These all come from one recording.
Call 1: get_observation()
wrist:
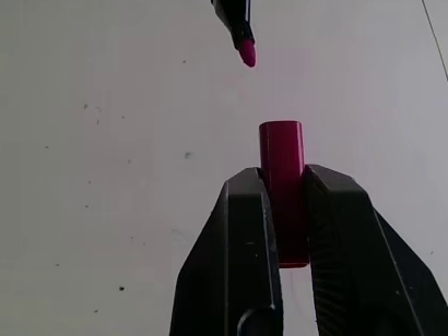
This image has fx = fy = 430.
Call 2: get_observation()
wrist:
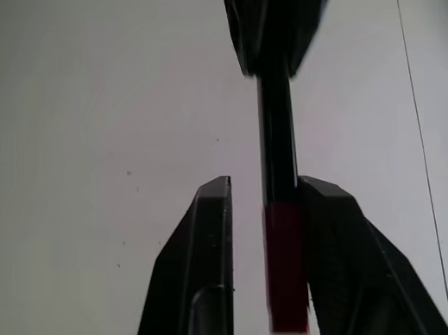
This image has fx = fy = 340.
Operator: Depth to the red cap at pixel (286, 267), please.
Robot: I'd estimate 84 mm.
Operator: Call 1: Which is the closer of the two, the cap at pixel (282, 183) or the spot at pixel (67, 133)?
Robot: That would be the cap at pixel (282, 183).
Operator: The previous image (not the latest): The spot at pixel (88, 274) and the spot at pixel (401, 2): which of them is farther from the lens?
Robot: the spot at pixel (401, 2)
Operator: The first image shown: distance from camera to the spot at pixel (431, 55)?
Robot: It's 316 mm away.
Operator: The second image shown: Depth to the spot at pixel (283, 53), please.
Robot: About 99 mm.
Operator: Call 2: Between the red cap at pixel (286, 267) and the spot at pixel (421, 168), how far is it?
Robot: About 261 mm.
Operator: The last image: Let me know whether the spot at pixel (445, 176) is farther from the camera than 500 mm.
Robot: no
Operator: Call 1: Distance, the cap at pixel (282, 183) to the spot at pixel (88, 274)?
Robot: It's about 114 mm.
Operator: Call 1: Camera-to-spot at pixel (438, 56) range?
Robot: About 318 mm.
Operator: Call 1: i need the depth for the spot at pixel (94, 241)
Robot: It's about 184 mm away.
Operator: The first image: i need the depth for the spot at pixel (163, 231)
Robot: I'd say 196 mm.
